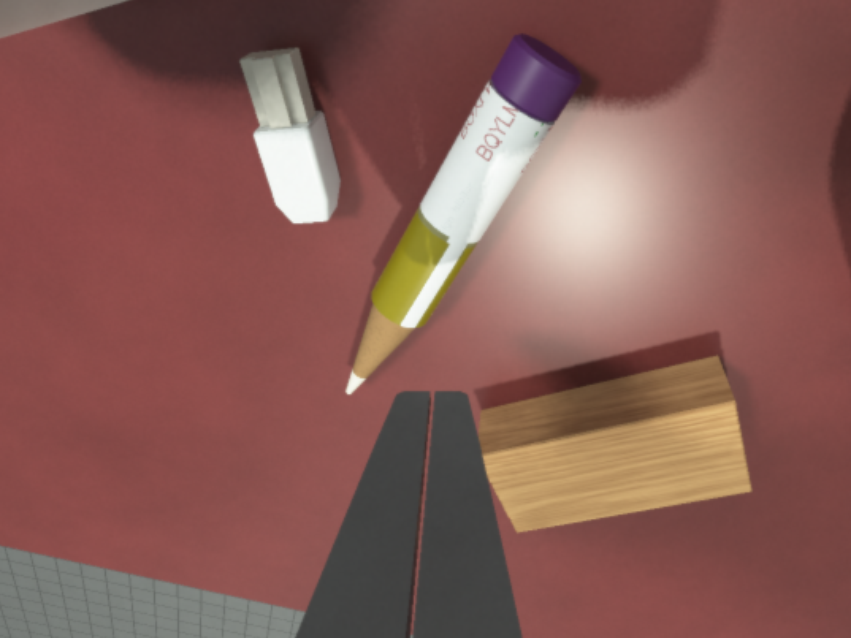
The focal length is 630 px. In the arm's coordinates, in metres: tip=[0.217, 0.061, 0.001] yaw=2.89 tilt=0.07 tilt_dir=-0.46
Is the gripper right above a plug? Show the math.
Plug: at (292, 136)
Going straight down, the gripper lands at: (456, 277)
Offset right in the image ≈ -0.036 m
Offset up in the image ≈ 0.044 m
Image right, in the arm's axes = (cos(yaw), sin(yaw)) = (cos(2.89), sin(2.89)) = (-0.969, 0.249)
Image up, in the arm's axes = (-sin(yaw), cos(yaw)) = (-0.249, -0.969)
Move = offset right × image right + offset up × image up = -0.036 × (-0.969, 0.249) + 0.044 × (-0.249, -0.969) = (0.024, -0.052) m
Goal = tip + move = (0.217, 0.061) + (0.024, -0.052) = (0.241, 0.009) m
Length of the move = √(0.024² + (-0.052)²) = 0.057 m
Lined up (within 0.02 m)? 0.057 ≥ 0.02, so no
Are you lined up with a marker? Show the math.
Marker: at (466, 193)
Going straight down, the gripper lands at: (456, 277)
Offset right in the image ≈ 0.005 m
Offset up in the image ≈ 0.033 m
Image right, in the arm's axes = (cos(yaw), sin(yaw)) = (cos(2.89), sin(2.89)) = (-0.969, 0.249)
Image up, in the arm's axes = (-sin(yaw), cos(yaw)) = (-0.249, -0.969)
Move = offset right × image right + offset up × image up = 0.005 × (-0.969, 0.249) + 0.033 × (-0.249, -0.969) = (-0.013, -0.031) m
Goal = tip + move = (0.217, 0.061) + (-0.013, -0.031) = (0.204, 0.030) m
Length of the move = √((-0.013)² + (-0.031)²) = 0.034 m
Lined up (within 0.02 m)? 0.034 ≥ 0.02, so no
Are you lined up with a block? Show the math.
Block: at (617, 447)
Going straight down, the gripper lands at: (456, 277)
Offset right in the image ≈ 0.049 m
Offset up in the image ≈ -0.042 m
Image right, in the arm's axes = (cos(yaw), sin(yaw)) = (cos(2.89), sin(2.89)) = (-0.969, 0.249)
Image up, in the arm's axes = (-sin(yaw), cos(yaw)) = (-0.249, -0.969)
Move = offset right × image right + offset up × image up = 0.049 × (-0.969, 0.249) + (-0.042) × (-0.249, -0.969) = (-0.037, 0.053) m
Goal = tip + move = (0.217, 0.061) + (-0.037, 0.053) = (0.180, 0.114) m
Length of the move = √((-0.037)² + 0.053²) = 0.065 m
Lined up (within 0.02 m)? 0.065 ≥ 0.02, so no
